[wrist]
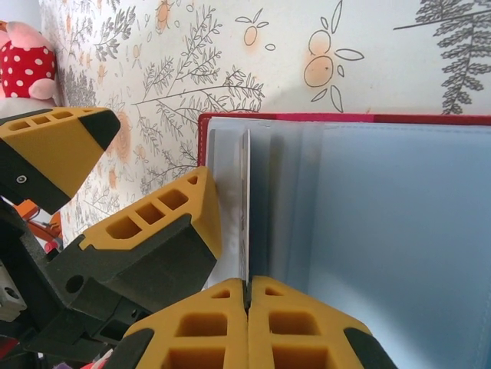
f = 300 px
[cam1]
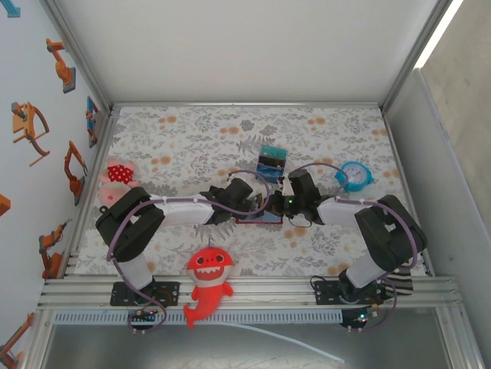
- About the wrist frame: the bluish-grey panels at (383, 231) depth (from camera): 10 cm
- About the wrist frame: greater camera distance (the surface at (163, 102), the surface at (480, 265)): The surface at (163, 102)
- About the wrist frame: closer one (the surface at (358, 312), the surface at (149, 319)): The surface at (149, 319)
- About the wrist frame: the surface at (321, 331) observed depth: 6 cm
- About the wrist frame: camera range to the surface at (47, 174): 18 cm
